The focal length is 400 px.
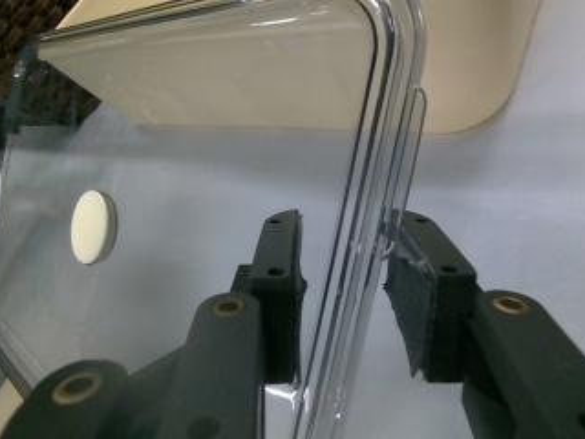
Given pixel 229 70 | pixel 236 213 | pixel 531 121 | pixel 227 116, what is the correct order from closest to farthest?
pixel 531 121
pixel 229 70
pixel 236 213
pixel 227 116

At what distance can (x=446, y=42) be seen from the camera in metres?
0.125

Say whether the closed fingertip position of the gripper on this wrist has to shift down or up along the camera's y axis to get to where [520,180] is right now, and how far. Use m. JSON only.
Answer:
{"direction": "up", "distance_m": 0.023}

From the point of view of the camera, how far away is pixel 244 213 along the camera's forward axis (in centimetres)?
20.7

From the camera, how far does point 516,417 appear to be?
0.050 meters

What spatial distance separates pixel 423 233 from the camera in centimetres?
8.9

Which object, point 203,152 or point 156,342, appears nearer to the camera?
point 156,342

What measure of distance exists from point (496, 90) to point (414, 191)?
0.049m

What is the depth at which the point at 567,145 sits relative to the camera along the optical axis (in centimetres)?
14.0

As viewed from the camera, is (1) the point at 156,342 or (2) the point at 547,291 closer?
(2) the point at 547,291

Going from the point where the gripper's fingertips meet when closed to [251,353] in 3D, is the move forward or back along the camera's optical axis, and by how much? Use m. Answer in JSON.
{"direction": "back", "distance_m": 0.053}

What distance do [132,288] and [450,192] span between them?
174 mm

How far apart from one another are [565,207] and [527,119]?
42 millimetres

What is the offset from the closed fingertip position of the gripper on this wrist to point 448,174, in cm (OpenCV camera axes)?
(4.9, -2.7, 4.6)

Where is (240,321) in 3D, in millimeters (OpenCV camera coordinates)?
(-9, 17, 67)

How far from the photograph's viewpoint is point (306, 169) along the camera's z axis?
7.81 inches

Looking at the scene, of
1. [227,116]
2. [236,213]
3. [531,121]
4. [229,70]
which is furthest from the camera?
[227,116]

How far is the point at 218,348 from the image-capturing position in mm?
61

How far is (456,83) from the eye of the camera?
0.473ft

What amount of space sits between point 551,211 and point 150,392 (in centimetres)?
13.4

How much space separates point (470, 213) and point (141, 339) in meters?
0.166

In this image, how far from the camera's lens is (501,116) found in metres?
0.158

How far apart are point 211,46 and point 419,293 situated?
0.149 m

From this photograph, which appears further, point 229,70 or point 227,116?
point 227,116

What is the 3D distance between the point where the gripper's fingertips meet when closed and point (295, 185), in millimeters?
90

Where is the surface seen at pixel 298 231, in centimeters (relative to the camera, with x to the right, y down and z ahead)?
(0.2, 0.3, 9.9)

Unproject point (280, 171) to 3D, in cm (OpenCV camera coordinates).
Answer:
(-0.6, -2.5, 20.7)
